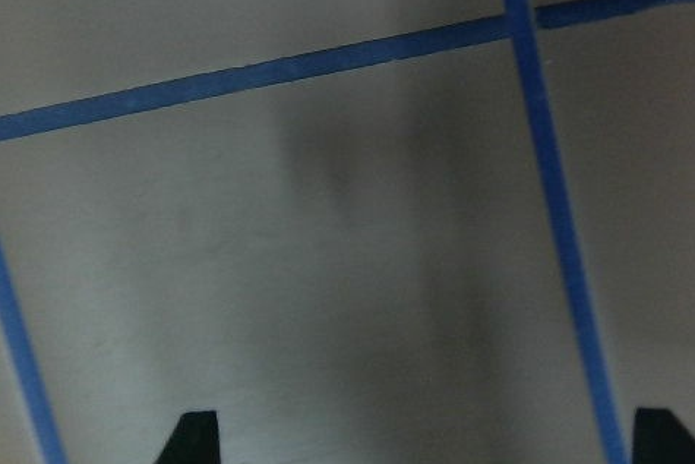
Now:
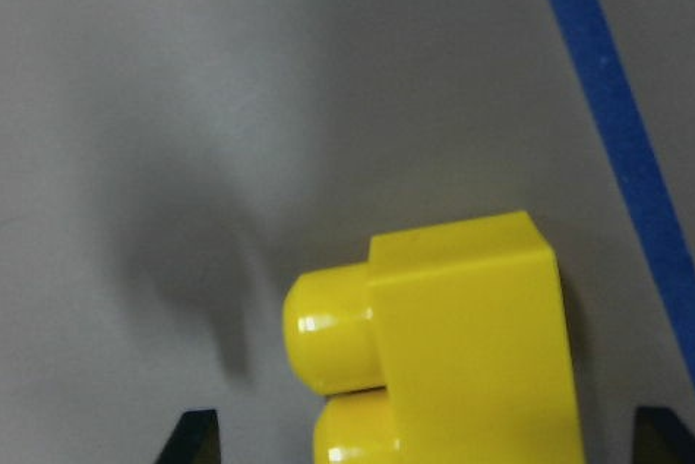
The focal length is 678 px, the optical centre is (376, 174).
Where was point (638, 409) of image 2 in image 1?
on the gripper
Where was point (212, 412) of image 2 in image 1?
on the gripper
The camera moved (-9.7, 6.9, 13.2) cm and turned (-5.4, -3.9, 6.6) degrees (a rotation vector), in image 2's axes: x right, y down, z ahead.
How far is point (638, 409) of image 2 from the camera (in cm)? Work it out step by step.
Match in image 1: it moves with the camera, so can't triangulate
Depth ≈ 14.2 cm
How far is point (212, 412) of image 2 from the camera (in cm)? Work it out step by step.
Match in image 1: it moves with the camera, so can't triangulate
Depth ≈ 14.3 cm
